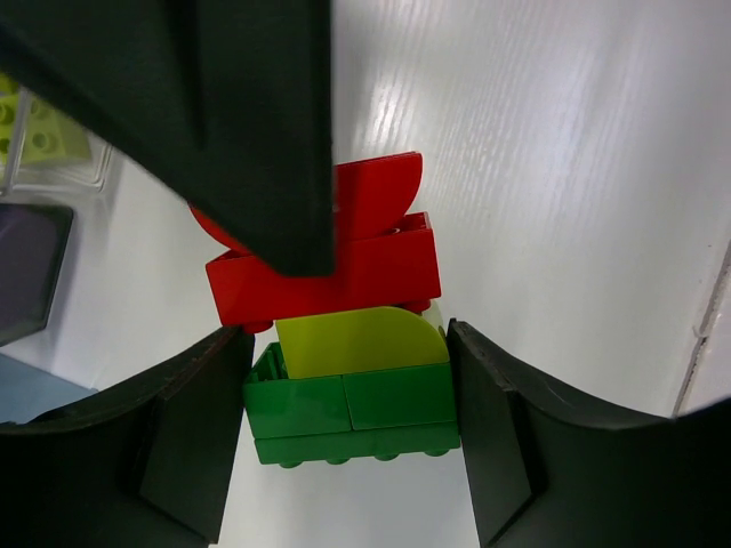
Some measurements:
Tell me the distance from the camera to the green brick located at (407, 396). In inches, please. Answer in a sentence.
The depth of the green brick located at (407, 396) is 4.9 inches.
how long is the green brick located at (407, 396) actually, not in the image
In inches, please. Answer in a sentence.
The span of the green brick located at (407, 396) along its longest direction is 1.2 inches.
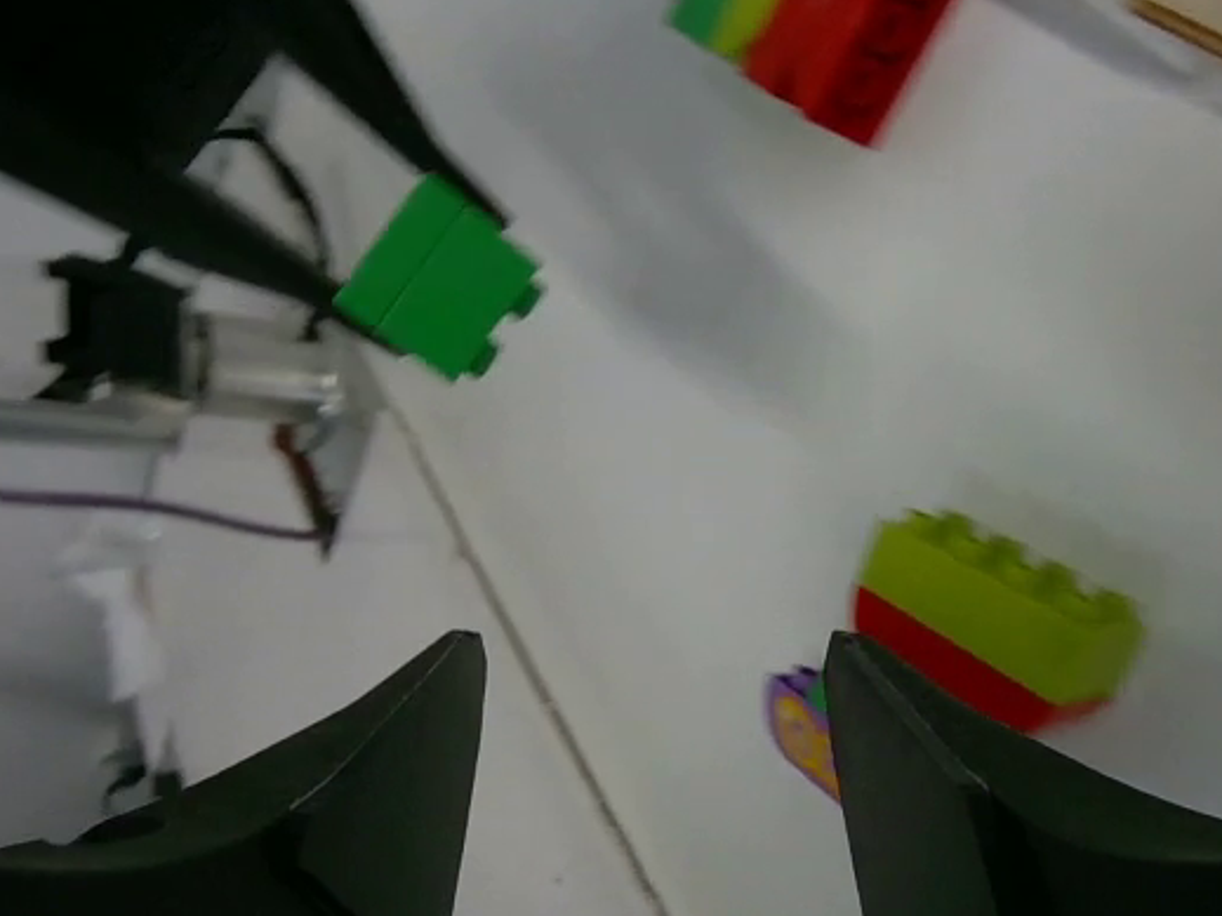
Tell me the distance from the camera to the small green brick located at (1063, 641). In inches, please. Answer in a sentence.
The depth of the small green brick located at (1063, 641) is 8.3 inches.
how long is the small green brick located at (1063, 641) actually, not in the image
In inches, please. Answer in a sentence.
The span of the small green brick located at (1063, 641) along its longest direction is 2.7 inches.
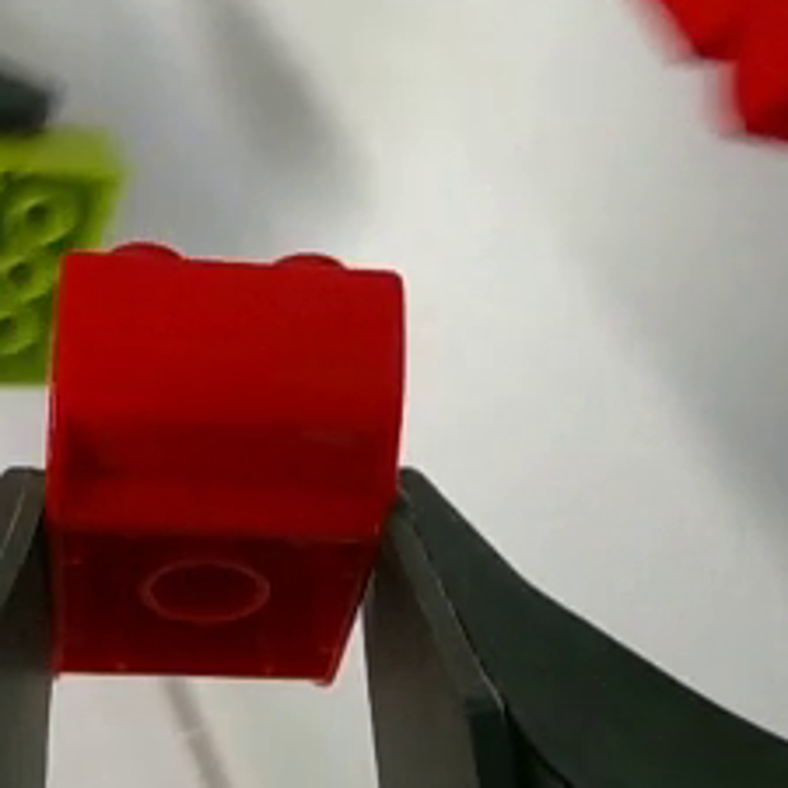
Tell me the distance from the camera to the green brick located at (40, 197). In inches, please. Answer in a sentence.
The depth of the green brick located at (40, 197) is 11.8 inches.
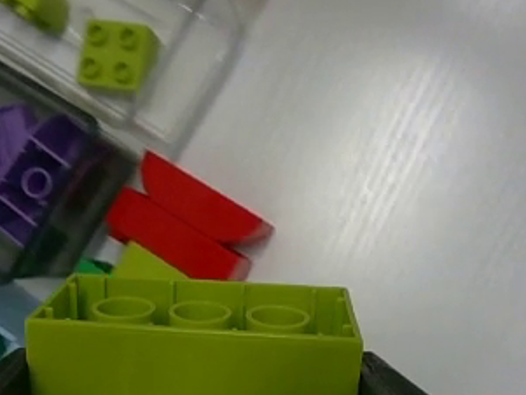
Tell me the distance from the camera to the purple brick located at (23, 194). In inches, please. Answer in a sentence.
The depth of the purple brick located at (23, 194) is 12.2 inches.
